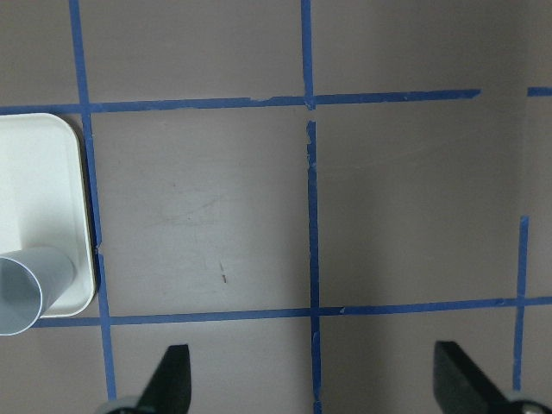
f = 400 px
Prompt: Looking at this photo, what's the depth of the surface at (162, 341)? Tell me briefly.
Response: Roughly 18.3 in from the viewpoint.

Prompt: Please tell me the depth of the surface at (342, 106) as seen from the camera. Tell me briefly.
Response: Looks like 17.0 in.

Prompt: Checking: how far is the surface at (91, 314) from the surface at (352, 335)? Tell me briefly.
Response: My estimate is 11.9 in.

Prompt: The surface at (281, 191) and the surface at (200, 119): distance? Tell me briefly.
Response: That's roughly 4.6 in.

